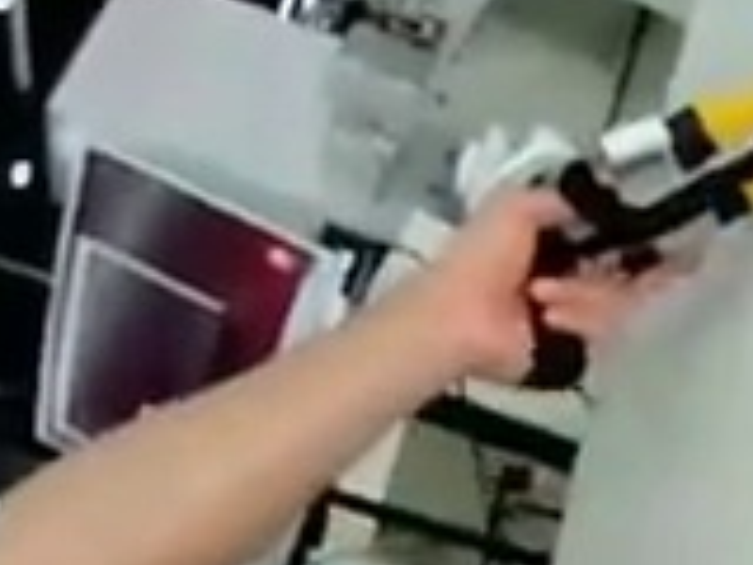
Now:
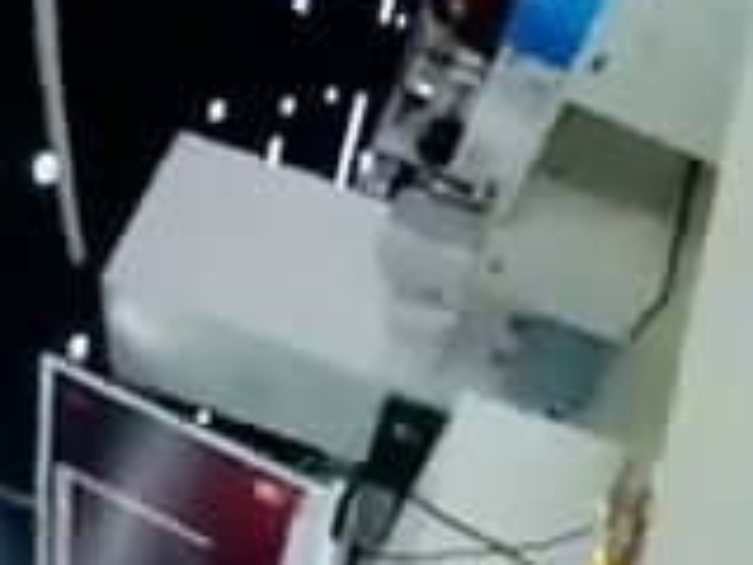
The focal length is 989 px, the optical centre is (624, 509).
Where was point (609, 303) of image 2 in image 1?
hidden
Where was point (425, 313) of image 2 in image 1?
[367, 143]
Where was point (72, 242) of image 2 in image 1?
[20, 69]
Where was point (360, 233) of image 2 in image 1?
[306, 65]
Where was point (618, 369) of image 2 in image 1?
hidden
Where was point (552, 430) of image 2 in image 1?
hidden
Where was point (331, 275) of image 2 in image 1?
[275, 105]
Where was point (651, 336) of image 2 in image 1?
hidden
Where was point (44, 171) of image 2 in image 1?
out of view
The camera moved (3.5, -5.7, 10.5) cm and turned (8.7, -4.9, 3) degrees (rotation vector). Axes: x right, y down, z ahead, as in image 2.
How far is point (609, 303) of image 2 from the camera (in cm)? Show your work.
In image 1: hidden, so can't triangulate
Depth: about 386.9 cm
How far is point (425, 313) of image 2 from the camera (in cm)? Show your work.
In image 1: (367, 143)
Lens distortion: too large to triangulate
Depth: about 437.1 cm
